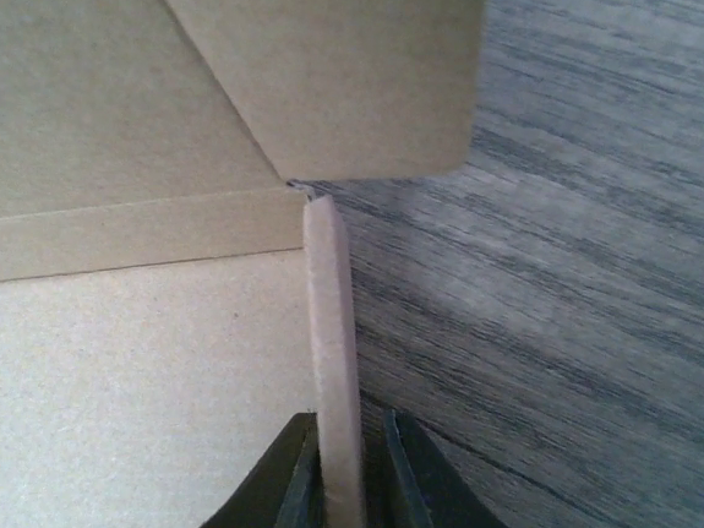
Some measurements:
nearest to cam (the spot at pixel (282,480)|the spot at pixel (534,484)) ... The spot at pixel (282,480).
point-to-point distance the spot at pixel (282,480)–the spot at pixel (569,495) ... 6cm.
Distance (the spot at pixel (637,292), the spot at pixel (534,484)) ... 4cm.
